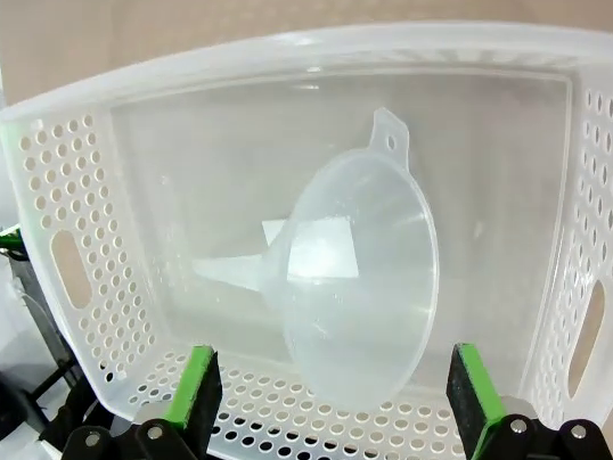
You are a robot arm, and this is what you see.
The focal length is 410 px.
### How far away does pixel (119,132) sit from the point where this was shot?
248 mm.

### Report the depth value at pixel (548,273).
183 mm.

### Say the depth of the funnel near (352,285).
230 mm.

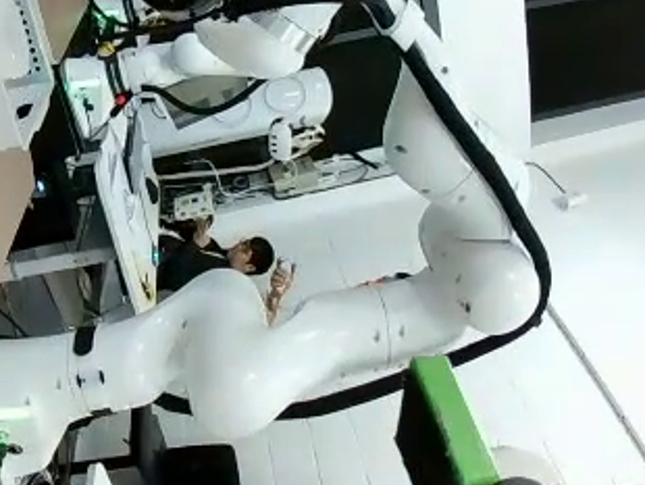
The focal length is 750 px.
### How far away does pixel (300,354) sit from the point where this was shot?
867 mm.

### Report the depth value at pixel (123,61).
1913 mm.

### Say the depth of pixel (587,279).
4120 mm.

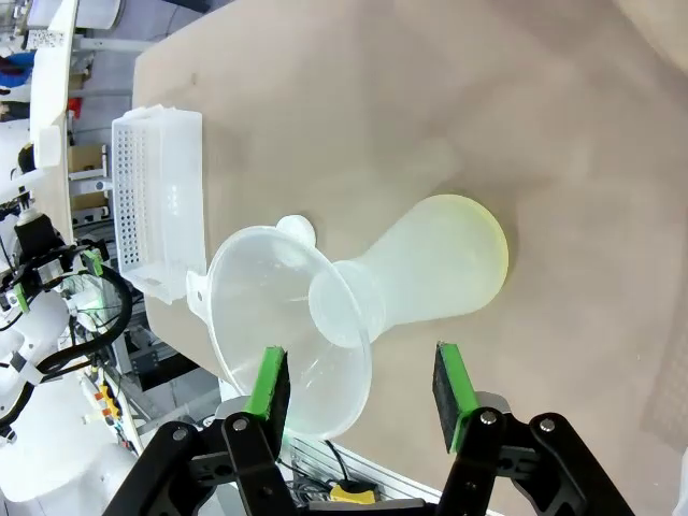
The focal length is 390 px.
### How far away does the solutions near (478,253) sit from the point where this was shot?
281 mm.

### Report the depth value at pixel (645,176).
228 mm.

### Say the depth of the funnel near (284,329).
209 mm.

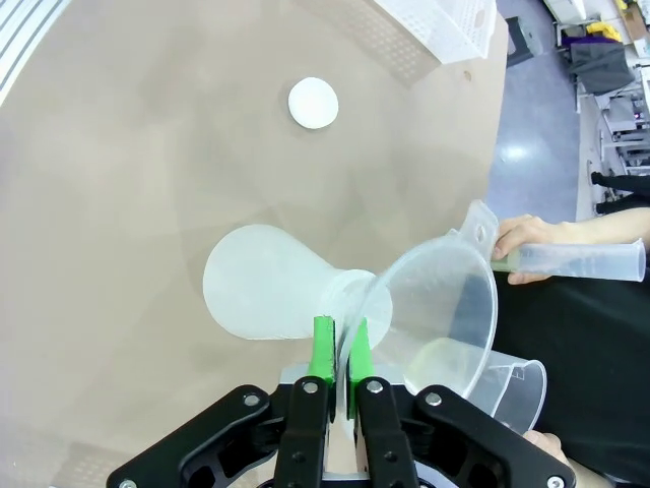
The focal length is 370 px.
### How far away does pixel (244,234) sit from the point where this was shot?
334 mm.

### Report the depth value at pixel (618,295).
409 mm.

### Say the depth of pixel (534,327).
504 mm.

